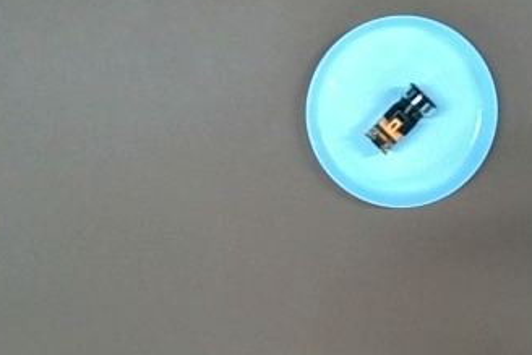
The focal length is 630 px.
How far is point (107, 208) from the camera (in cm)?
64.8
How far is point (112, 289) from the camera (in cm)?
66.1
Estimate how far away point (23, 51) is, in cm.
62.3
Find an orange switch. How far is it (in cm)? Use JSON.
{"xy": [396, 119], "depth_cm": 59.8}
